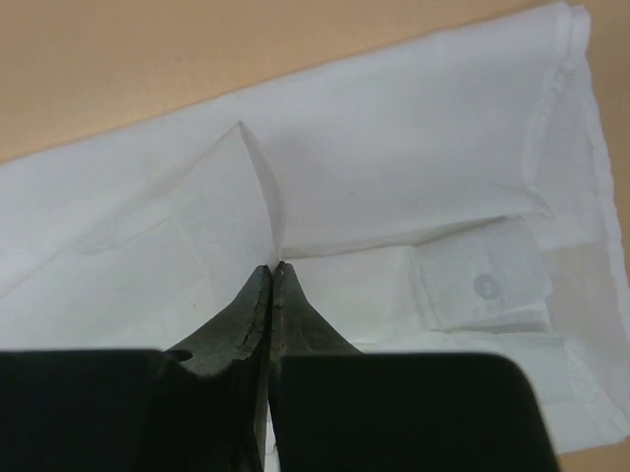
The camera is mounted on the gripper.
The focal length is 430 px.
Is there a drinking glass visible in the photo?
No, there is not.
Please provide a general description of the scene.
A white fabric item, which appears to be a folded garment with a button, lies on a tan surface. Dark gripper fingers extend from the bottom of the view and meet at a raised fold of the fabric.
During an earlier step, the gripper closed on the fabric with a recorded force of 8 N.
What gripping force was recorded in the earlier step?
8 N
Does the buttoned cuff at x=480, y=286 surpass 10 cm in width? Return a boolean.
False
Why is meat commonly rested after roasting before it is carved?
Resting allows the meat to retain more of its juices when it is carved.
